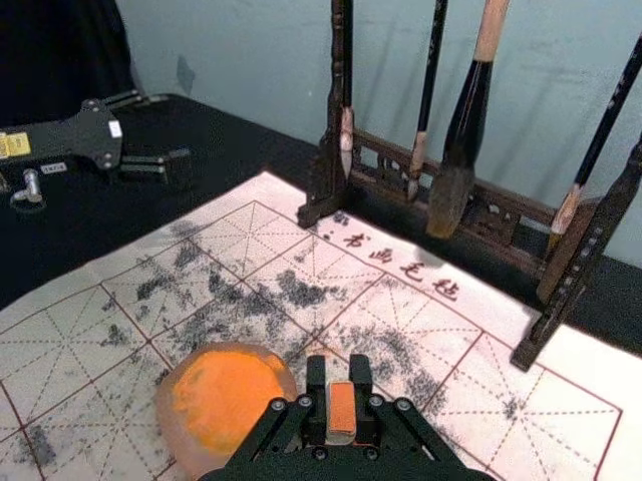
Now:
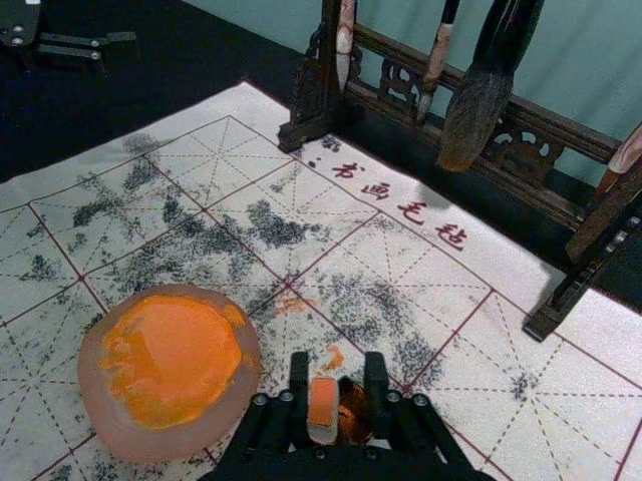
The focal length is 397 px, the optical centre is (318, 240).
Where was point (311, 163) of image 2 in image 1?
[326, 236]
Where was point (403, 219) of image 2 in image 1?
[405, 278]
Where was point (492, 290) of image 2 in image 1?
[482, 331]
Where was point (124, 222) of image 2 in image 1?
[178, 294]
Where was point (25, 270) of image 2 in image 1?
[104, 337]
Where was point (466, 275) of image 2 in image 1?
[461, 320]
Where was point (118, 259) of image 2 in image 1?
[177, 324]
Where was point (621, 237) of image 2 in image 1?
[569, 282]
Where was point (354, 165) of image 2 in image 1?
[361, 236]
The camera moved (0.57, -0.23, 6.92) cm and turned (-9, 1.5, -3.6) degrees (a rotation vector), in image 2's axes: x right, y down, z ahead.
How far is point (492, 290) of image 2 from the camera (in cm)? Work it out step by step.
In image 1: (482, 331)
Lens distortion: small
Corrected for the turn = (482, 331) rotated by (9, -1.5, 3.6) degrees = (462, 276)
Parallax in x = 462 − 492 = -30 px
Pixels from centre = 462 − 318 = 144 px
Depth = (focal length × move right − pixels from centre × move ahead) / parallax = (397 × 0.57 − 144 × 6.92) / (-30) = (226.29 − 996.48) / (-30) = -770.19 / (-30) = 25.7 cm
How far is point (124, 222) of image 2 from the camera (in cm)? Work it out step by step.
In image 1: (178, 294)
Lens distortion: small
Corrected for the turn = (178, 294) rotated by (9, -1.5, 3.6) degrees = (166, 222)
Parallax in x = 166 − 124 = 42 px
Pixels from centre = 166 − 318 = -152 px
Depth = (focal length × move right − pixels from centre × move ahead) / parallax = (397 × 0.57 − (-152) × 6.92) / 42 = (226.29 − (-1051.84)) / 42 = 1278.13 / 42 = 30.4 cm
